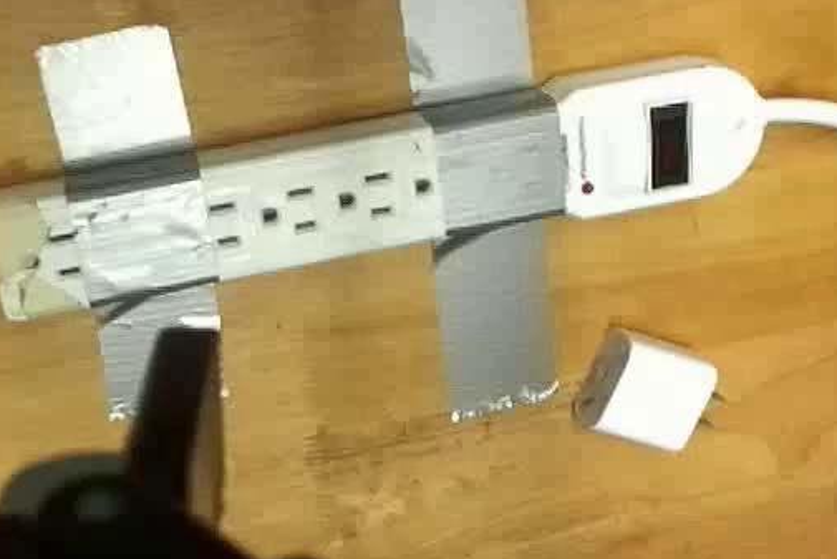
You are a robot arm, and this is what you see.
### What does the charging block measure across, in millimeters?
51 millimetres

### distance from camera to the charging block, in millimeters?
498 millimetres

